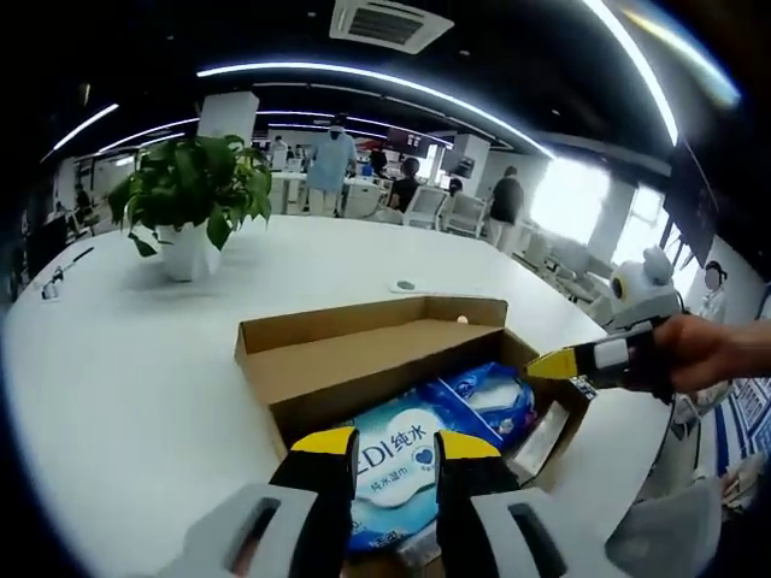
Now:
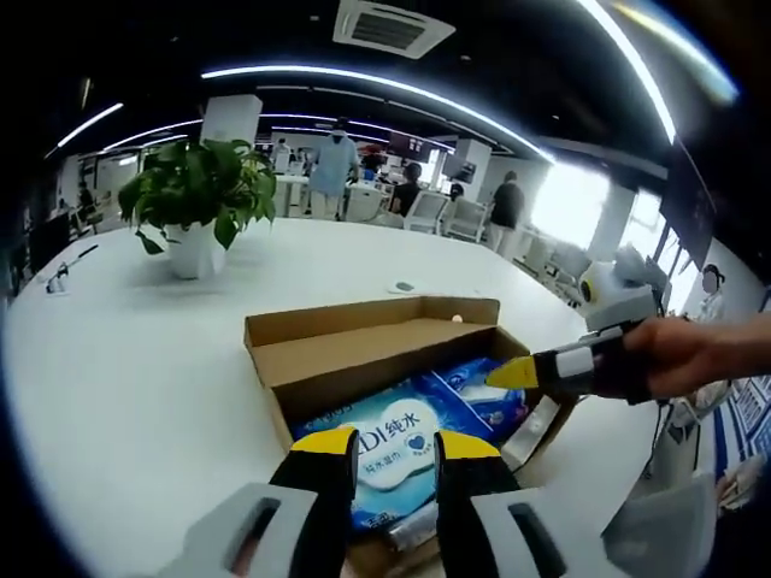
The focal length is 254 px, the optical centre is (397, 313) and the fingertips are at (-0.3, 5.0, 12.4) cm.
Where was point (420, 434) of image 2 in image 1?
[428, 447]
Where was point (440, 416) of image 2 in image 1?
[447, 425]
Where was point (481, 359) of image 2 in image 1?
[489, 364]
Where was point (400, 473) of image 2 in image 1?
[407, 490]
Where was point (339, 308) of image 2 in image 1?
[338, 311]
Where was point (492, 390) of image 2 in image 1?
[501, 396]
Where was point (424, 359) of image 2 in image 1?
[430, 366]
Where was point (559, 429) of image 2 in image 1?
[571, 437]
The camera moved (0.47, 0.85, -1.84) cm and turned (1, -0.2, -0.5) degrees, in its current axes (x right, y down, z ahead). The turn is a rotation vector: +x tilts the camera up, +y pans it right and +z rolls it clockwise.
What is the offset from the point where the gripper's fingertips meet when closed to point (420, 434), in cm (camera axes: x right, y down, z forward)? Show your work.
In image 1: (428, 447)
Lens distortion: too large to triangulate
Estimated depth ≈ 21.4 cm
Right of the camera ≈ 2.2 cm
Down from the camera ≈ 11.1 cm
From the fingertips = (right, down, depth) - fingertips = (2.2, 11.1, 21.4) - (-0.3, 5.0, 12.4) = (2.5, 6.1, 9.0) cm
If I closed now, would that point be between the fingertips? no
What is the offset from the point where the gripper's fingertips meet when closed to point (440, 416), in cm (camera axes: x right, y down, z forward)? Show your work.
In image 1: (447, 425)
Lens distortion: too large to triangulate
Estimated depth ≈ 23.6 cm
Right of the camera ≈ 4.3 cm
Down from the camera ≈ 10.2 cm
From the fingertips = (right, down, depth) - fingertips = (4.3, 10.2, 23.6) - (-0.3, 5.0, 12.4) = (4.6, 5.2, 11.2) cm
If I closed now, would that point be between the fingertips? no
